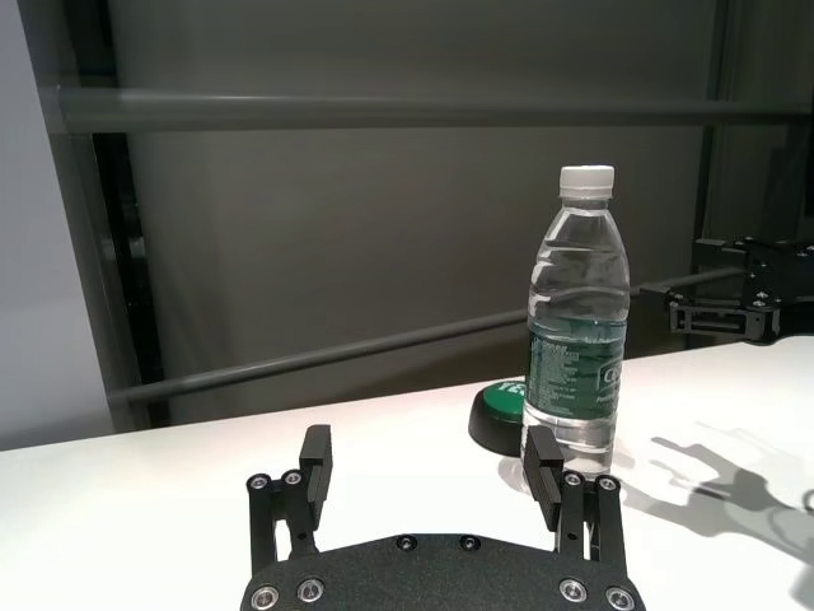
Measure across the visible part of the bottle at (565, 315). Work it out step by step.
Real span ≈ 6.0 cm
Edges: (528, 312), (626, 322)
Apparent span = √((626 − 528)² + (322 − 312)²) = 99 px
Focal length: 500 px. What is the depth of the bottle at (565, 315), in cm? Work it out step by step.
Depth = focal length × real span / apparent span = 500 × 6.0 / 99 = 30.3 cm
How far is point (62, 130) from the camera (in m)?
0.482
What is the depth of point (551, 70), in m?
1.005
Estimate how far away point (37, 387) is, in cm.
44.6
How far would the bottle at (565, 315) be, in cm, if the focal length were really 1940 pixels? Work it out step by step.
Depth = focal length × real span / apparent span = 1940 × 6.0 / 99 = 117.6 cm
